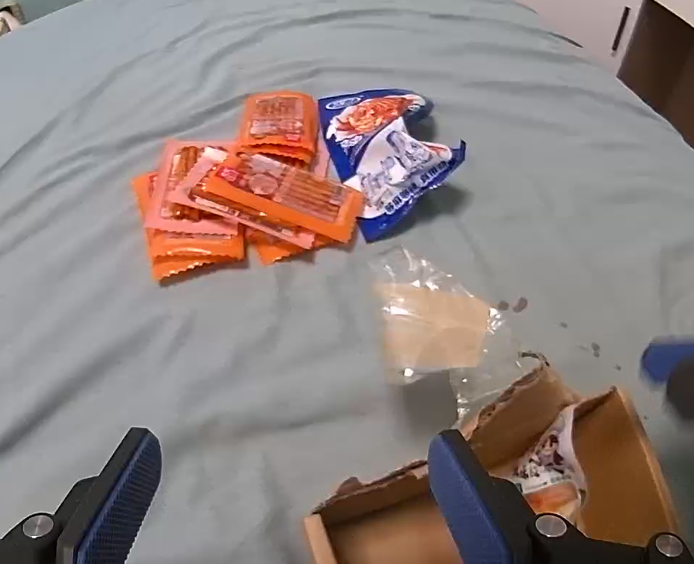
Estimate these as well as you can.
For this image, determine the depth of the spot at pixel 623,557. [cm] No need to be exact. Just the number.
6
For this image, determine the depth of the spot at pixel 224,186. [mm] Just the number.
307
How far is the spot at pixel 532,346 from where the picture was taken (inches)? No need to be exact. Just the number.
11
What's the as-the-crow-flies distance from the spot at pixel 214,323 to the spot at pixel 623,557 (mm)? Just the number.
258
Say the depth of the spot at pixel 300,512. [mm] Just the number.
216
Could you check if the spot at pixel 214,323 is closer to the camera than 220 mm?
No
